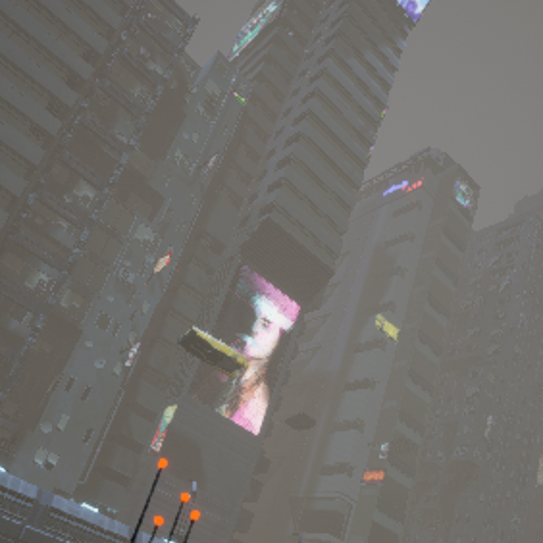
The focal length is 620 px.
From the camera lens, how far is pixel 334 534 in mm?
68141

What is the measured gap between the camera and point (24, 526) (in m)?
29.5

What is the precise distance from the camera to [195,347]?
117 ft

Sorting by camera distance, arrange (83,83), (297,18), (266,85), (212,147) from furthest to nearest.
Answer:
(297,18), (266,85), (212,147), (83,83)

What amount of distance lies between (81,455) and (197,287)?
19.7 meters

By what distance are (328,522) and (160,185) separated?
4219 centimetres

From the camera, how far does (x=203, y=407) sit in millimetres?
51419

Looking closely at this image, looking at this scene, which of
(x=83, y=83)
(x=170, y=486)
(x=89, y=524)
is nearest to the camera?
(x=89, y=524)

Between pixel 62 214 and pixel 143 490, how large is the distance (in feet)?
72.5

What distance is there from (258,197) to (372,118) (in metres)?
18.0

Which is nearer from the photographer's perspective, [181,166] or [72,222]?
[72,222]

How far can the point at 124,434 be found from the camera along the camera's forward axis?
162 ft

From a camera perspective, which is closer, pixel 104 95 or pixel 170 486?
pixel 170 486

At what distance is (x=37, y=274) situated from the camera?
156ft

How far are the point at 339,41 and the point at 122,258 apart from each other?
3628 centimetres

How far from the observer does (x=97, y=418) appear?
46.7 m

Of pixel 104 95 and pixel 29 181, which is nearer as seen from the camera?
pixel 29 181

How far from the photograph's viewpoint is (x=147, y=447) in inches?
1965

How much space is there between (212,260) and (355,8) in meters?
34.3

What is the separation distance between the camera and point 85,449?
149 feet

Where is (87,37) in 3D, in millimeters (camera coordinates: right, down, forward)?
(-14678, -17728, 53230)

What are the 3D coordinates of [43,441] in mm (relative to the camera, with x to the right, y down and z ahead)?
(-16976, 12665, 43489)

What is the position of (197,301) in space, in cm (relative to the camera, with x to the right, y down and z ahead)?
(-708, 318, 5862)
